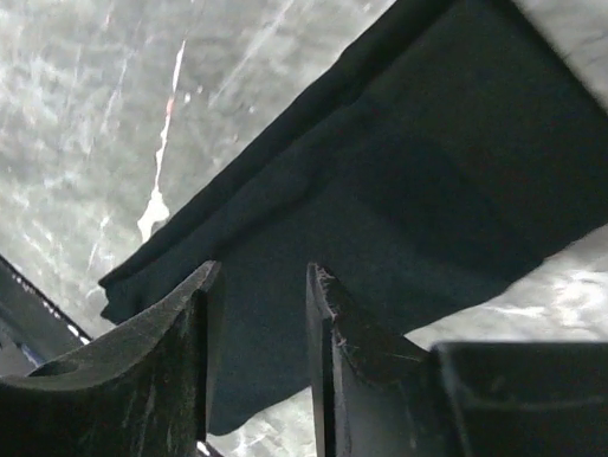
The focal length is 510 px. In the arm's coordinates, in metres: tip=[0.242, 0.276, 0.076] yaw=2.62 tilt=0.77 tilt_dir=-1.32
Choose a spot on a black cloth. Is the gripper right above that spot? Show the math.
Black cloth: pixel (445, 160)
Where the gripper would land: (364, 212)
Gap right in the picture ≈ 0.029 m
Gap up in the picture ≈ 0.025 m
Picture right, in the arm's axes = (cos(yaw), sin(yaw)) = (cos(2.62), sin(2.62)) = (-0.867, 0.498)
Picture up, in the arm's axes = (-sin(yaw), cos(yaw)) = (-0.498, -0.867)
Move = gap right × picture right + gap up × picture up = 0.029 × (-0.867, 0.498) + 0.025 × (-0.498, -0.867) = (-0.038, -0.007) m
Goal = tip + move = (0.242, 0.276) + (-0.038, -0.007) = (0.204, 0.269) m
Length of the move = √((-0.038)² + (-0.007)²) = 0.039 m
Lined up (within 0.02 m)? 0.039 ≥ 0.02, so no
